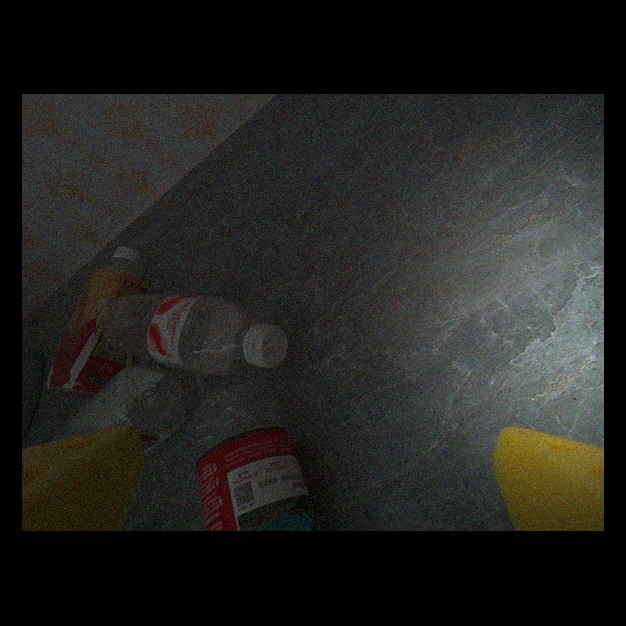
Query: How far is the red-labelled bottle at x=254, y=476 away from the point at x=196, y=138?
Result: roughly 45.4 cm
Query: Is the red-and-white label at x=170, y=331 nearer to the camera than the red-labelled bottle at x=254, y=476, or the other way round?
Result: the red-labelled bottle
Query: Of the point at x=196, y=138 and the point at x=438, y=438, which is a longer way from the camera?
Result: the point at x=196, y=138
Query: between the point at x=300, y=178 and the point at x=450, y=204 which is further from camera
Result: the point at x=300, y=178
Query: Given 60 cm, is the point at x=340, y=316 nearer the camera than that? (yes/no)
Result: yes
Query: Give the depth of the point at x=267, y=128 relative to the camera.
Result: roughly 43.4 cm
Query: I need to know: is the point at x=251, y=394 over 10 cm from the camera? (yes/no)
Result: yes
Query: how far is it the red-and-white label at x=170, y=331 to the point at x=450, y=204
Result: roughly 23.5 cm
